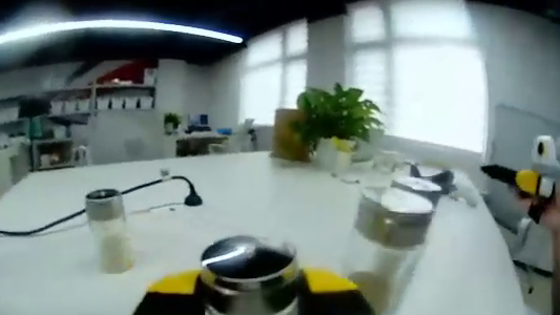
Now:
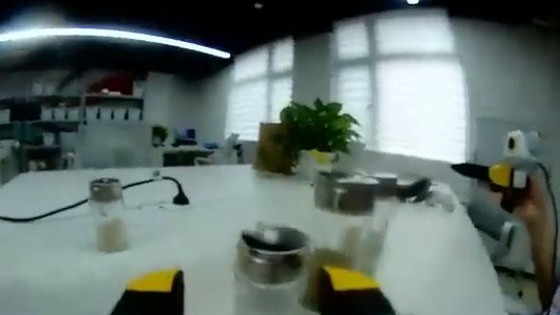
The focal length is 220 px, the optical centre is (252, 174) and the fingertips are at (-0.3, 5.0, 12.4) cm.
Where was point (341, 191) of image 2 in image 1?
[391, 222]
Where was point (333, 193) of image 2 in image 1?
[381, 223]
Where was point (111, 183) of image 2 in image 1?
[110, 197]
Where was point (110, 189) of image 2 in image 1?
[109, 204]
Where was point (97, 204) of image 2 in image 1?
[96, 221]
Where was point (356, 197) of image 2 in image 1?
[405, 228]
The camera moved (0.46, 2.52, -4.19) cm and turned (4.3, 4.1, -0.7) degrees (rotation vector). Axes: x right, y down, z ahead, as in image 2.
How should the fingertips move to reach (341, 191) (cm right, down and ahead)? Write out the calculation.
Same point in image 1: (391, 222)
Lens distortion: too large to triangulate
Depth: about 15.4 cm
Right of the camera: about 6.6 cm
Down from the camera: about 1.2 cm
Offset = (right, down, depth) - fingertips = (6.6, 1.2, 15.4) - (-0.3, 5.0, 12.4) = (6.9, -3.8, 3.0) cm
Would the fingertips close on that exact spot? no
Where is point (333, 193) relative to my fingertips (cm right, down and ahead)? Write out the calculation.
Same point in image 1: (381, 223)
Lens distortion: too large to triangulate
Depth: about 15.8 cm
Right of the camera: about 6.1 cm
Down from the camera: about 1.4 cm
Offset = (right, down, depth) - fingertips = (6.1, 1.4, 15.8) - (-0.3, 5.0, 12.4) = (6.4, -3.6, 3.4) cm
Would the fingertips close on that exact spot? no
